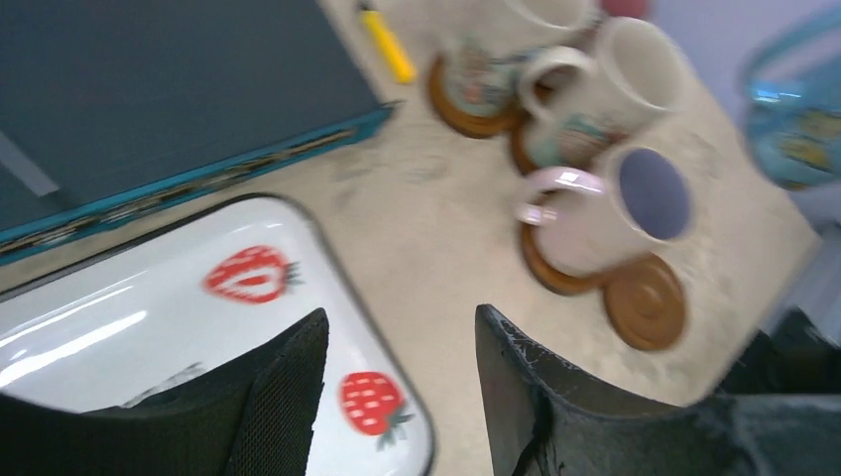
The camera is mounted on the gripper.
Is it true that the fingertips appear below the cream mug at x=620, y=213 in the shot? Yes
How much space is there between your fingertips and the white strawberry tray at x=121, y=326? 25.6 cm
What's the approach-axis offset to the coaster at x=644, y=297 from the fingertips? 18.2 cm
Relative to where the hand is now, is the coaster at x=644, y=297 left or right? Right
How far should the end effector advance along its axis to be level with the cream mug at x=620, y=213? 14.9 cm
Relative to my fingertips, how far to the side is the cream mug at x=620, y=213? 15.3 cm to the right
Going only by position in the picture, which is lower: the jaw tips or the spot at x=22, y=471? The spot at x=22, y=471
